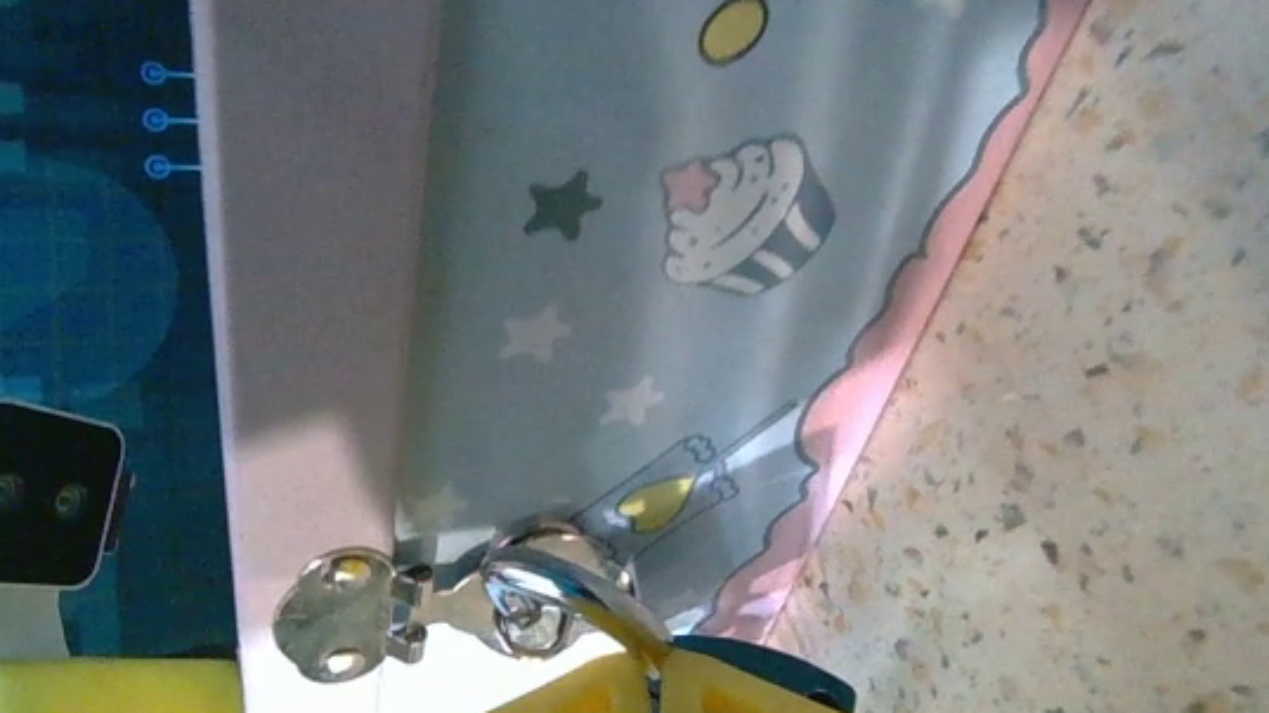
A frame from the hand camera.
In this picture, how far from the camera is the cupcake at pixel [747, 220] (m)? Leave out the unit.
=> 0.09
